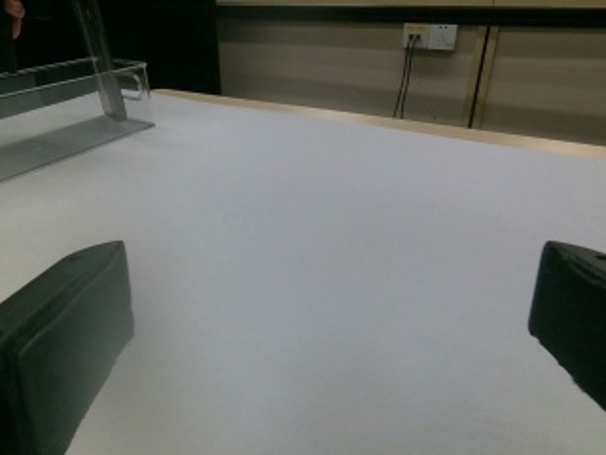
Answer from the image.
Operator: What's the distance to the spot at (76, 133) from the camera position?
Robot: about 41.4 centimeters
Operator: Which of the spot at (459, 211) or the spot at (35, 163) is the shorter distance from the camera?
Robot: the spot at (459, 211)
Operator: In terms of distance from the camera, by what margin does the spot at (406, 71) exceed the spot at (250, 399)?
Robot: about 130.6 centimeters
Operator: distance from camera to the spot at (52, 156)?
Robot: about 39.7 centimeters
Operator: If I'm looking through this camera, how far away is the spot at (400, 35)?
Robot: about 143.2 centimeters
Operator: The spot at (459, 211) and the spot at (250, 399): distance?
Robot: about 21.1 centimeters
